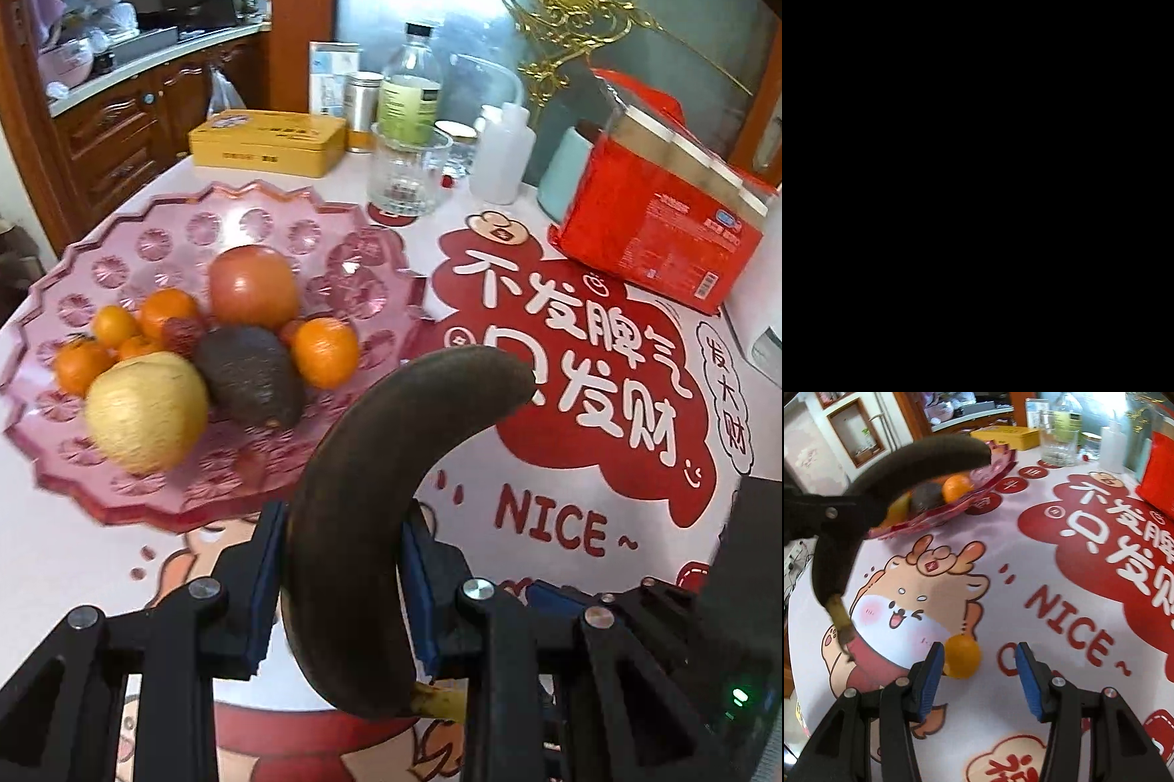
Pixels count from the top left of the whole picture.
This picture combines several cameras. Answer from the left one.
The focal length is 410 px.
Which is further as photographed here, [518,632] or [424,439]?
[424,439]

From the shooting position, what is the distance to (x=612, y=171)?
325mm

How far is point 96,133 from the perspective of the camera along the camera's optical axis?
0.821m

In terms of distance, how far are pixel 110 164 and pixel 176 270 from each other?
117.2cm

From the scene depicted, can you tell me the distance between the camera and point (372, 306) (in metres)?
0.262

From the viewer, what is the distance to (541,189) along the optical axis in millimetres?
469

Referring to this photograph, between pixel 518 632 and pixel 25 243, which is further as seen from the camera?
pixel 25 243

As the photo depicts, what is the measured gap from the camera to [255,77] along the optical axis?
1477mm

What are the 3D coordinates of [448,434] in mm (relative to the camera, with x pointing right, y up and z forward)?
(16, -12, 112)

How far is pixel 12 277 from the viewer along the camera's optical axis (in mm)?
857

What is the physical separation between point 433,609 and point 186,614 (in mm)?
51

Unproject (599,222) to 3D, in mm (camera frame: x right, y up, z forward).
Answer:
(228, 179, 371)

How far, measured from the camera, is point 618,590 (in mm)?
231

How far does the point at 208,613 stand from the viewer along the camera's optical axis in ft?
0.220

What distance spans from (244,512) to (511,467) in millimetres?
181

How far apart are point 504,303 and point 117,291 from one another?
12.83 inches

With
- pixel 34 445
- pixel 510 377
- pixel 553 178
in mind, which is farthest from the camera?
pixel 553 178

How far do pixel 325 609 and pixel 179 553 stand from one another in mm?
156

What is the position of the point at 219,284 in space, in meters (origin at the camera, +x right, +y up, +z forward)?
(-0.107, 0.070, 0.239)

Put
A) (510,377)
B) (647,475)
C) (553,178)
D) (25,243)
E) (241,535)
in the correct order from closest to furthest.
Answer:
(510,377) → (241,535) → (647,475) → (553,178) → (25,243)

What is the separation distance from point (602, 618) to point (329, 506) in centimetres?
7.1

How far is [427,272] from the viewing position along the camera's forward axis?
0.360m

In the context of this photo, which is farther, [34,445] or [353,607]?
[34,445]
